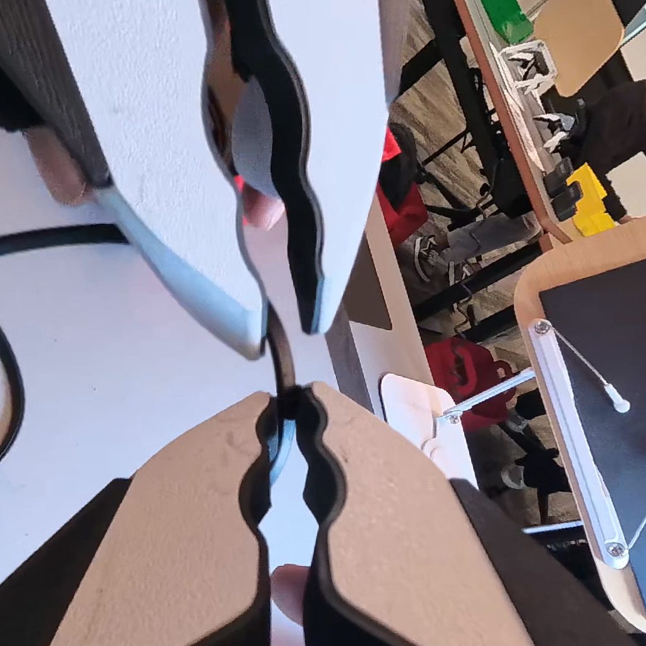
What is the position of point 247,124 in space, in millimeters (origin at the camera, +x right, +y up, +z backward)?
(-21, 51, -151)

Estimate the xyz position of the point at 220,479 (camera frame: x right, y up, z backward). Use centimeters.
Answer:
(-1.9, -3.0, -9.0)

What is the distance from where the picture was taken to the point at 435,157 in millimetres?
3434

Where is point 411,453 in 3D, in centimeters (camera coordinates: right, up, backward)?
(1.8, -2.7, -9.9)

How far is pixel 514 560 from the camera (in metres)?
0.074

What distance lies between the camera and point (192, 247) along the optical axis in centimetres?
11.4

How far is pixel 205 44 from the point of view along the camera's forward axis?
0.353 feet

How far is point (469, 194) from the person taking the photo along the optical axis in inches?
156.92

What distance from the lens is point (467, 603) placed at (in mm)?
66

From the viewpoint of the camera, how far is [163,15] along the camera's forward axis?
0.337ft

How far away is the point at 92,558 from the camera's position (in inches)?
2.77

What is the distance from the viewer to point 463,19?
1.960 meters
